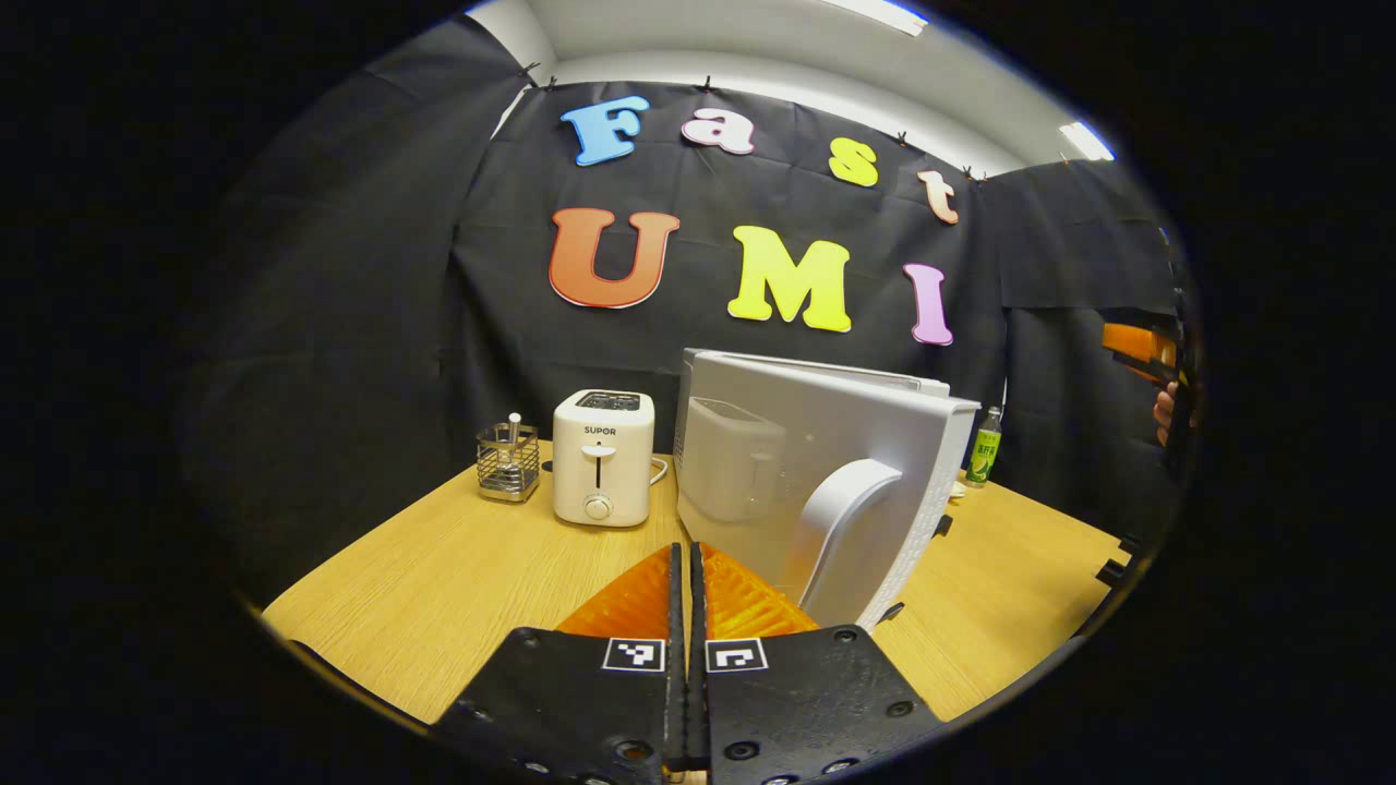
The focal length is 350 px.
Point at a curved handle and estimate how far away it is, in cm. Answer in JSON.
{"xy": [859, 481], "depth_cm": 12.2}
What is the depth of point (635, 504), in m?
0.390
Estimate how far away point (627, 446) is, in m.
0.375
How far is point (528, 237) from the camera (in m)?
0.694
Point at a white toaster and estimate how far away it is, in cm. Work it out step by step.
Location: (603, 418)
Opposite edges: (553, 455), (650, 460)
Span in pixels = √((650 - 553)² + (460 - 455)²) = 97 px
Actual span ≈ 11.1 cm
Distance from the camera = focal length · actual span / span in pixels = 350 · 11.1 / 97 = 40.1 cm
